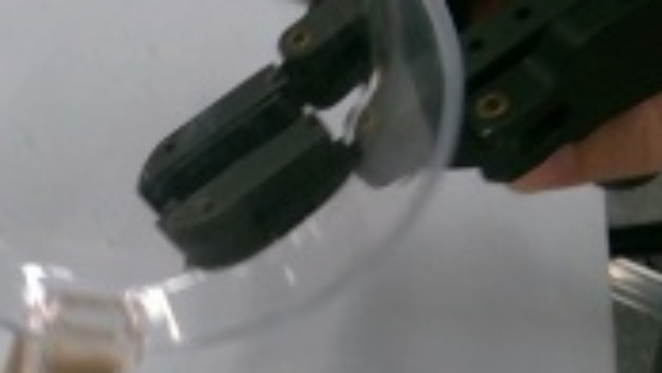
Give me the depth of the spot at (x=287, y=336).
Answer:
~278 millimetres
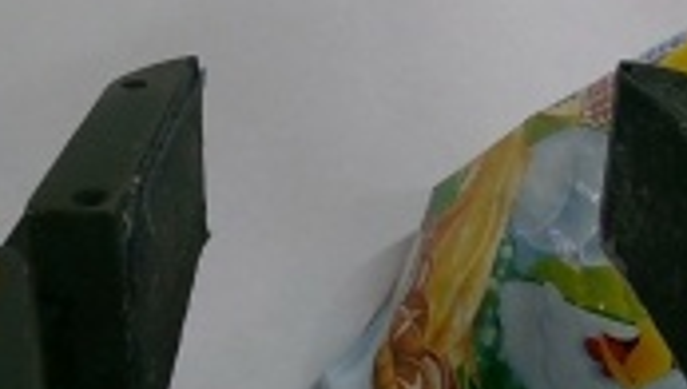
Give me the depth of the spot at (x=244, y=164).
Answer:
~214 millimetres
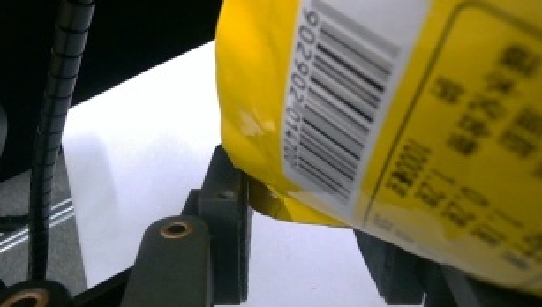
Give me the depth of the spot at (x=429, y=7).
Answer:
~41 millimetres
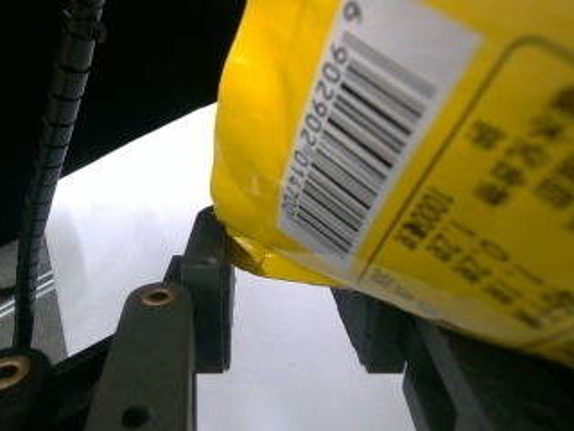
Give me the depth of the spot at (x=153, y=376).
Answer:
~54 millimetres
